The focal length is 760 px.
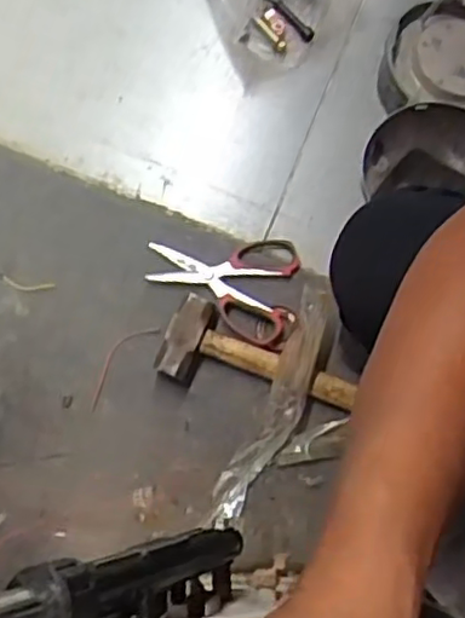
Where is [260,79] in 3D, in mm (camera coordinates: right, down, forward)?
(39, -320, 1032)

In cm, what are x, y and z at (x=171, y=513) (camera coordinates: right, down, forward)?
(-7.2, 24.4, 93.3)

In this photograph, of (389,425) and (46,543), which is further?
(46,543)

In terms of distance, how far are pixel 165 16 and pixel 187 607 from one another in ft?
2.539

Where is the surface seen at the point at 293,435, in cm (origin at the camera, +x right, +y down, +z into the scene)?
(7.6, 15.6, 94.2)

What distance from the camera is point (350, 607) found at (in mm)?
264

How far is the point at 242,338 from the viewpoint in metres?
0.960

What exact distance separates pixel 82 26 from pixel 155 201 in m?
0.274

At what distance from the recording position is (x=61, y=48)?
1050mm

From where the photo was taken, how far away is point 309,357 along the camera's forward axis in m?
0.896

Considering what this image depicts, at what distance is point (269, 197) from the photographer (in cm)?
100.1

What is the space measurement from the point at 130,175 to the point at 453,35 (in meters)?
0.479

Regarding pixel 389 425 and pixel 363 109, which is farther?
pixel 363 109

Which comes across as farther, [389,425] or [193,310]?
[193,310]

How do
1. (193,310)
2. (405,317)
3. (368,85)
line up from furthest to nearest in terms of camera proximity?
(368,85), (193,310), (405,317)

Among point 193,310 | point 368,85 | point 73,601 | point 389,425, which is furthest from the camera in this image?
point 368,85

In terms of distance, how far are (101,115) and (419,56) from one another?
441mm

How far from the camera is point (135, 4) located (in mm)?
1047

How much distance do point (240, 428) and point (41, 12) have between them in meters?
0.643

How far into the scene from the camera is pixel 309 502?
3.059 feet

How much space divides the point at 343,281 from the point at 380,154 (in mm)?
426

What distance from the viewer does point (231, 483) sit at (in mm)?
933

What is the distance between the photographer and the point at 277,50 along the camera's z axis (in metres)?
1.035
